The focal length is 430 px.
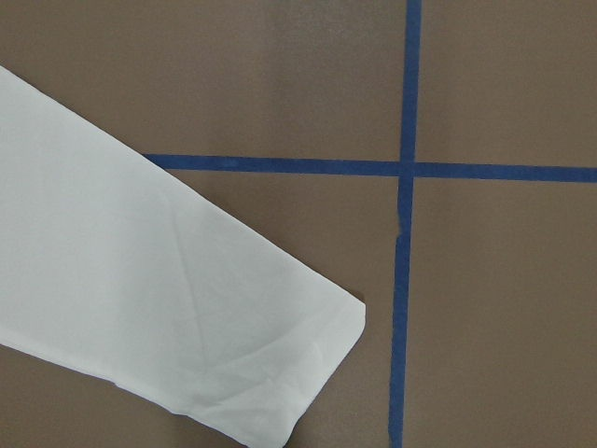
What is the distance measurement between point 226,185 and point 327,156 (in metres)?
0.07

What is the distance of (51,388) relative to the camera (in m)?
0.31

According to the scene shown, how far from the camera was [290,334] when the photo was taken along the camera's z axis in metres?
0.30

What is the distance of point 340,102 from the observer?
29.4cm

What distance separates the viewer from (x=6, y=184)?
11.93 inches

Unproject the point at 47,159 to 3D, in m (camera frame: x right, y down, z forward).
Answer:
(-0.177, -0.044, 0.301)

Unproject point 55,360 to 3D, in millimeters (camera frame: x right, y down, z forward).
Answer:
(-172, 97, 303)

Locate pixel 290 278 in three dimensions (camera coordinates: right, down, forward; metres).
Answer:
(-0.006, 0.038, 0.295)

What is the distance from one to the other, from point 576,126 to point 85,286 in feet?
1.16

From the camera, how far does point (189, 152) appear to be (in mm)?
299

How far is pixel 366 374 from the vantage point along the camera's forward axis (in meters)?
0.30

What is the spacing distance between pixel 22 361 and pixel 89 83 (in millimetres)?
203

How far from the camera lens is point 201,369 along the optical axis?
29.8 centimetres

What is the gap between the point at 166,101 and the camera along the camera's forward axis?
0.981 ft

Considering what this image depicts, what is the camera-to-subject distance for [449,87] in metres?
0.29

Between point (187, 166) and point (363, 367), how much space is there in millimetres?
184

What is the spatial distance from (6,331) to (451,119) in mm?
344

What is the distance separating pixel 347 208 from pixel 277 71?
10.6 cm
